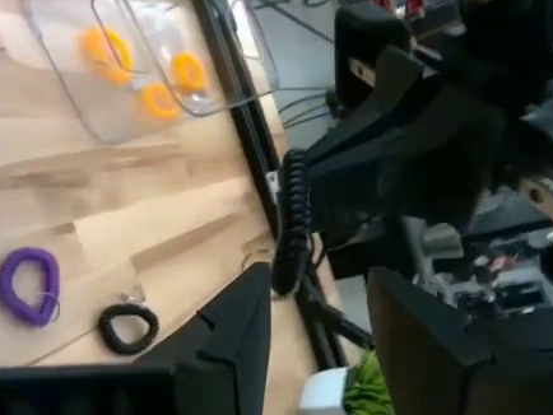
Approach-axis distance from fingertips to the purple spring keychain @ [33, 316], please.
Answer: Around 14.1 centimetres
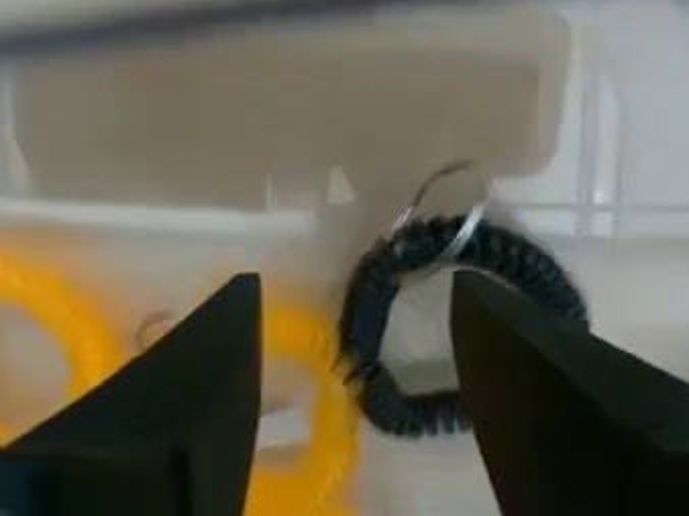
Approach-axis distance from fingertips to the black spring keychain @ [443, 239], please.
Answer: Around 3.5 centimetres
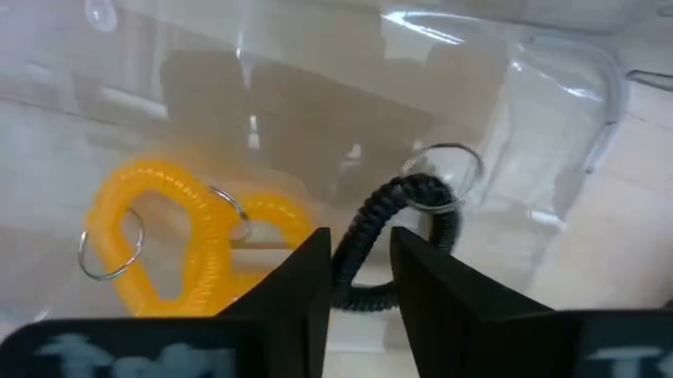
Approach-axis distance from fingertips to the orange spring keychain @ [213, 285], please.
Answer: Around 0.7 centimetres
